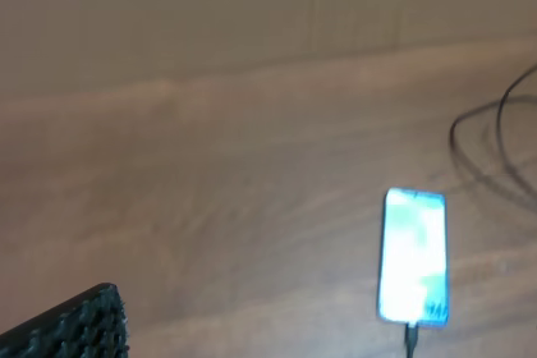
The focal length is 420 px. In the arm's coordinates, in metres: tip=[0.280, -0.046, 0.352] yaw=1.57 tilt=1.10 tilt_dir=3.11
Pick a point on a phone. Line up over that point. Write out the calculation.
Phone: at (414, 284)
Going straight down, the gripper lands: below the image
Error right in the image ~ 0.124 m
Error up in the image ~ 0.136 m
Image right, in the arm's axes = (cos(yaw), sin(yaw)) = (cos(1.57), sin(1.57)) = (0.001, 1.000)
Image up, in the arm's axes = (-sin(yaw), cos(yaw)) = (-1.000, 0.001)
Move = error right * image right + error up * image up = 0.124 * (0.001, 1.000) + 0.136 * (-1.000, 0.001) = (-0.136, 0.124) m
Target = tip + move = (0.280, -0.046) + (-0.136, 0.124) = (0.144, 0.078) m
Length of the move = sqrt((-0.136)**2 + 0.124**2) = 0.184 m
Lined up already (within 0.02 m)? 0.184 >= 0.02, so no
